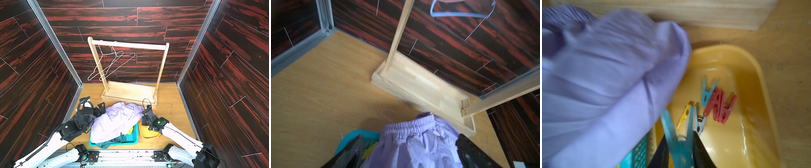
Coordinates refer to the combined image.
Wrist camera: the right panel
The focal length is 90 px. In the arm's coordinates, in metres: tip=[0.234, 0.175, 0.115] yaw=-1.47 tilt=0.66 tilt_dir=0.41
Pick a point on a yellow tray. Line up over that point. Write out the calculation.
Yellow tray: at (745, 131)
Where the gripper would land: (678, 136)
Gap right in the picture ≈ 0.097 m
Gap up in the picture ≈ -0.015 m (as if seen from straight overhead; perspective puts the point's pixel above the landing spot)
Picture right, in the arm's axes = (cos(yaw), sin(yaw)) = (cos(-1.47), sin(-1.47)) = (0.101, -0.995)
Picture up, in the arm's axes = (-sin(yaw), cos(yaw)) = (0.995, 0.101)
Move = gap right * picture right + gap up * picture up = 0.097 * (0.101, -0.995) + (-0.015) * (0.995, 0.101) = (-0.005, -0.098) m
New position = tip + move = (0.234, 0.175) + (-0.005, -0.098) = (0.229, 0.077) m
Length of the move = sqrt((-0.005)^2 + (-0.098)^2) = 0.098 m
Already lined up (within 0.02 m)? 0.098 >= 0.02, so no
